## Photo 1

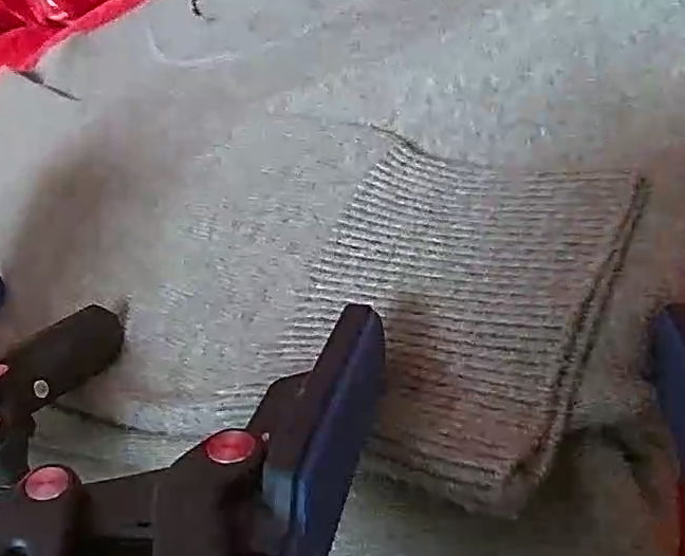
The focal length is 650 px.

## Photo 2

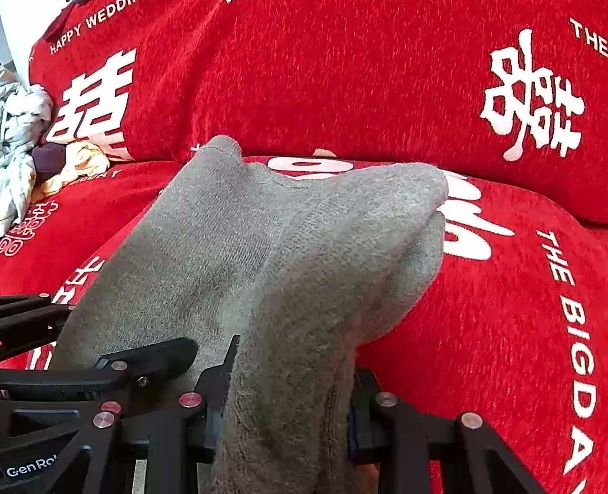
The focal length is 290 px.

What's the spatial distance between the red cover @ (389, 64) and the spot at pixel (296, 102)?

14.9cm.

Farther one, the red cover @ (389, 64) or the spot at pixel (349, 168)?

The spot at pixel (349, 168).

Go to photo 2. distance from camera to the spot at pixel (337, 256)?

9.2cm.

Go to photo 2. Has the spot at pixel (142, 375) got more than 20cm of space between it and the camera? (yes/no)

No.

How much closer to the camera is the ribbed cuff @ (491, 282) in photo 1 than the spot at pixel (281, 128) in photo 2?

31.2cm.

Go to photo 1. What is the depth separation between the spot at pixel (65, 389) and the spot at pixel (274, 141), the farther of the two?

3.5cm.

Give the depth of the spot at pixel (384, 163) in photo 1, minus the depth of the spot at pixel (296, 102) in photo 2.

-23.0cm.

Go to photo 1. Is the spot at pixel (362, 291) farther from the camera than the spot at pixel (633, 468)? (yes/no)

Yes.

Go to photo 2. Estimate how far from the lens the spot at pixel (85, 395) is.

7.3cm.

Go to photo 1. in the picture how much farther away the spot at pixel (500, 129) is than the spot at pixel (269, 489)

8.0cm.

